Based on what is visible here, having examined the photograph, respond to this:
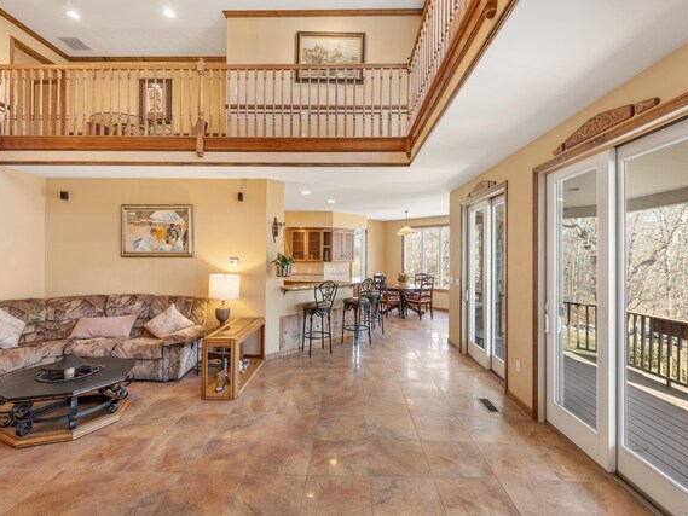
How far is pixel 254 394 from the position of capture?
12.1ft

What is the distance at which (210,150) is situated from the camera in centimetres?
422

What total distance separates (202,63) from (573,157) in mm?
4046

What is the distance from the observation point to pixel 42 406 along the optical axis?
312cm

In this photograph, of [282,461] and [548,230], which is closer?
[282,461]

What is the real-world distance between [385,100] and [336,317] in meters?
3.62

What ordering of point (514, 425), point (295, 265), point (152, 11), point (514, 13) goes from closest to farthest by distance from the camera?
point (514, 13)
point (514, 425)
point (152, 11)
point (295, 265)

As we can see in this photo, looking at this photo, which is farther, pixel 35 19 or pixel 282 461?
pixel 35 19

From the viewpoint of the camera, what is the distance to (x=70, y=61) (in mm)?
6056

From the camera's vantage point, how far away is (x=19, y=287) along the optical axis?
4.56 m

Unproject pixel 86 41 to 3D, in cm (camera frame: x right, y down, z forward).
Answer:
(-429, -360, 565)

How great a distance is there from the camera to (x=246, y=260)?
4.93 m

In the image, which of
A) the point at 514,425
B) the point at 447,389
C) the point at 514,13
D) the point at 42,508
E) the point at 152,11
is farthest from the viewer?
the point at 152,11

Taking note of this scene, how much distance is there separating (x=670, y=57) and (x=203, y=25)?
5845 mm

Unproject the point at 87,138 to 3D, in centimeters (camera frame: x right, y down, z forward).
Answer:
(-315, -147, 416)

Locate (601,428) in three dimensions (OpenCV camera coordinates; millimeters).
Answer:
(1802, 1194, 2385)

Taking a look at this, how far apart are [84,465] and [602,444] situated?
3.65m

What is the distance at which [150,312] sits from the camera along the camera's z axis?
463 cm

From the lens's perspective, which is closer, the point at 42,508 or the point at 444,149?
the point at 42,508

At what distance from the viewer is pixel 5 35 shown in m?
4.91

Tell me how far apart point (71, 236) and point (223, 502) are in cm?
464

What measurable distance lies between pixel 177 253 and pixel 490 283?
4.39 meters

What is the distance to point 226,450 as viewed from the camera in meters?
2.61
